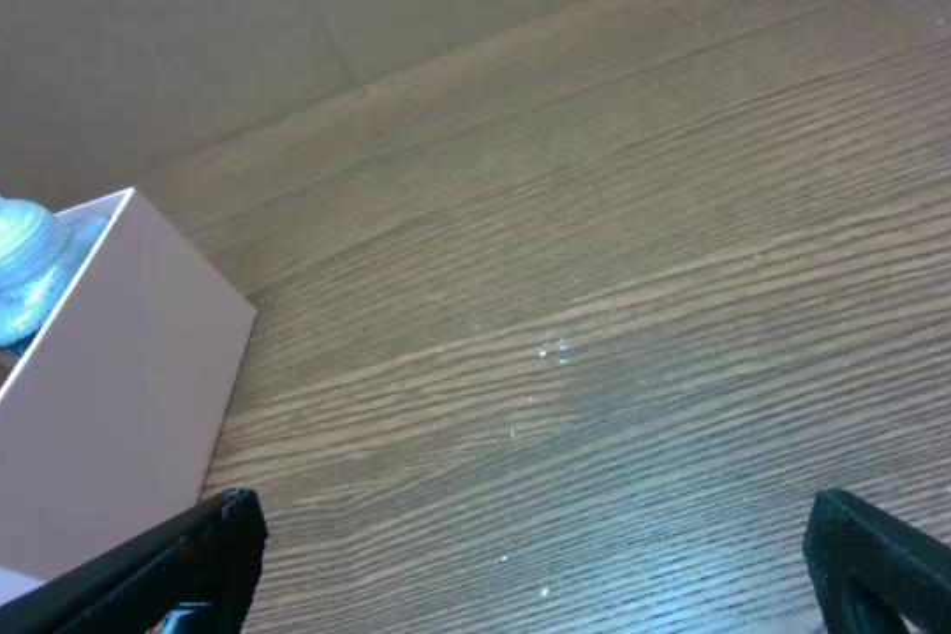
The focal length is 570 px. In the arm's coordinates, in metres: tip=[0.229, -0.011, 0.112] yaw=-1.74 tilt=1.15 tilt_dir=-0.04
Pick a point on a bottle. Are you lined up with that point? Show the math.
Bottle: at (29, 249)
Where the gripper would land, going straight down: below the picture
Offset right in the picture ~ -0.238 m
Offset up in the picture ~ 0.149 m
Picture right, in the arm's axes = (cos(yaw), sin(yaw)) = (cos(-1.74), sin(-1.74)) = (-0.168, -0.986)
Picture up, in the arm's axes = (-sin(yaw), cos(yaw)) = (0.986, -0.168)
Move = offset right * picture right + offset up * picture up = -0.238 * (-0.168, -0.986) + 0.149 * (0.986, -0.168) = (0.187, 0.210) m
Goal = tip + move = (0.229, -0.011) + (0.187, 0.210) = (0.416, 0.199) m
Distance to move = sqrt(0.187**2 + 0.210**2) = 0.281 m
Lined up (within 0.02 m)? 0.281 >= 0.02, so no
